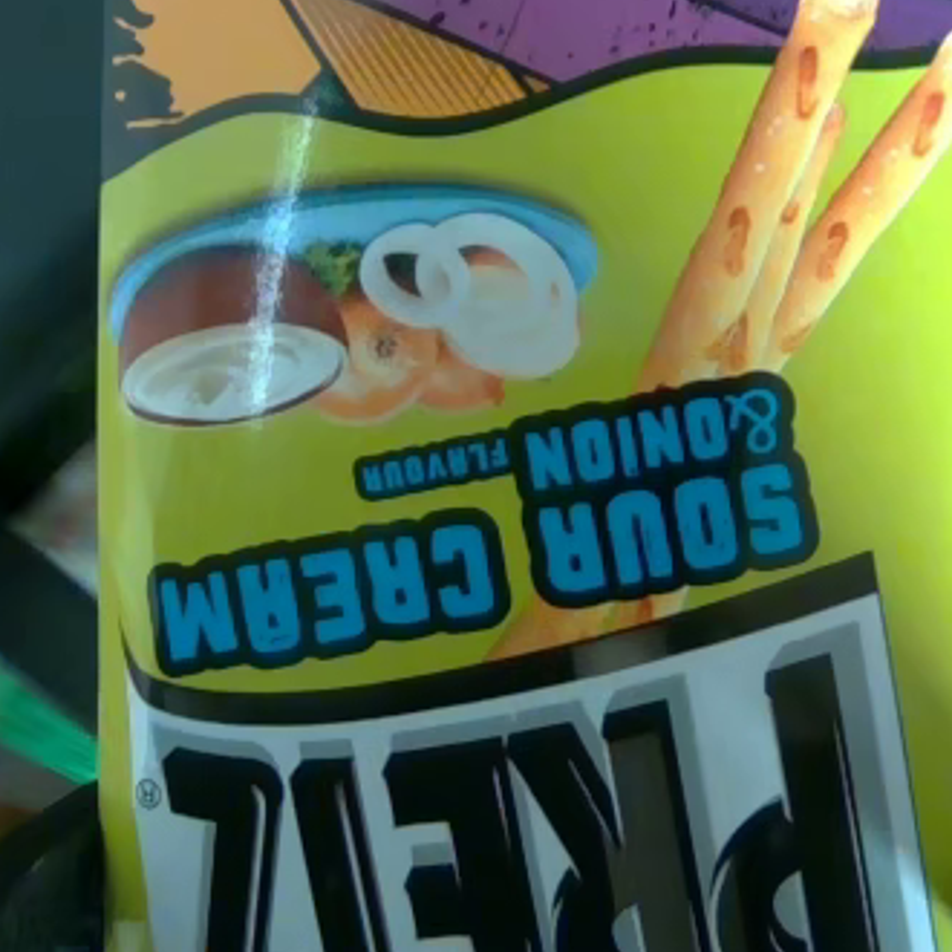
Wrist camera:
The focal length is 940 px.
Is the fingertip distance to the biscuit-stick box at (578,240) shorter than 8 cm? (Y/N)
Y.

